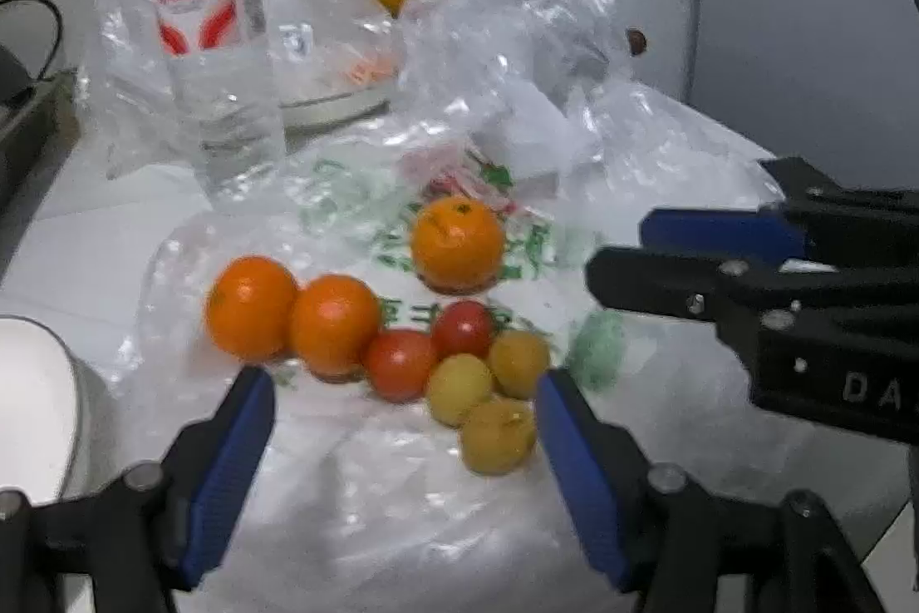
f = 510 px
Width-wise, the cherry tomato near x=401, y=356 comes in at 2.5 cm.
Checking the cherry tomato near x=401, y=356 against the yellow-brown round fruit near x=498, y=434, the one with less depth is the yellow-brown round fruit.
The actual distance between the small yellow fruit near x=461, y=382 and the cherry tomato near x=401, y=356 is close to 2.5 cm.
